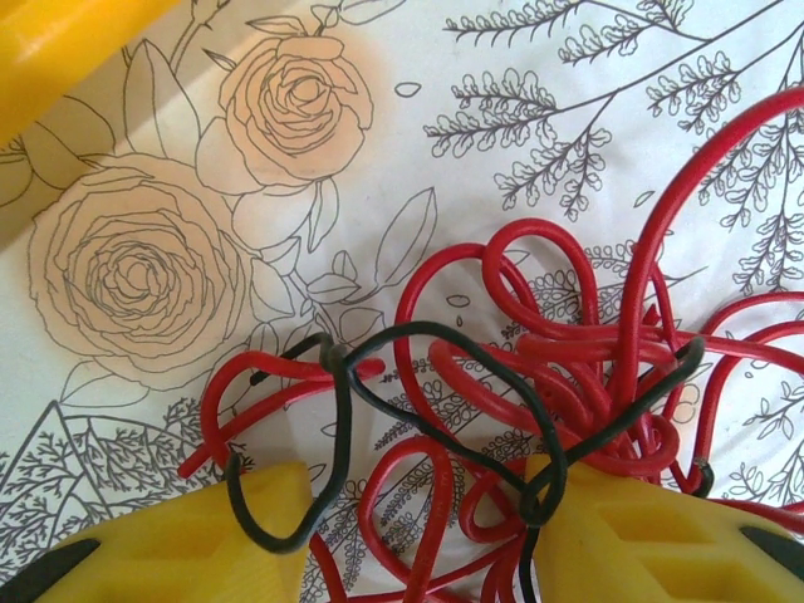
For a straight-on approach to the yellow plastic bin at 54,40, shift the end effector 41 millimeters to the left and 74 millimeters up.
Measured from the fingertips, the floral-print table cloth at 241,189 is 64 millimeters away.
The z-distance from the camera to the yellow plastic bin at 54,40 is 54 millimeters.
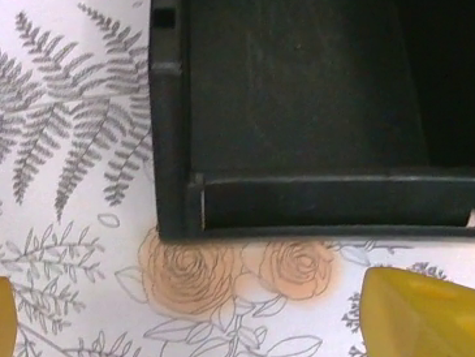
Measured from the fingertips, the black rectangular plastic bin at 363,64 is 164 millimeters away.
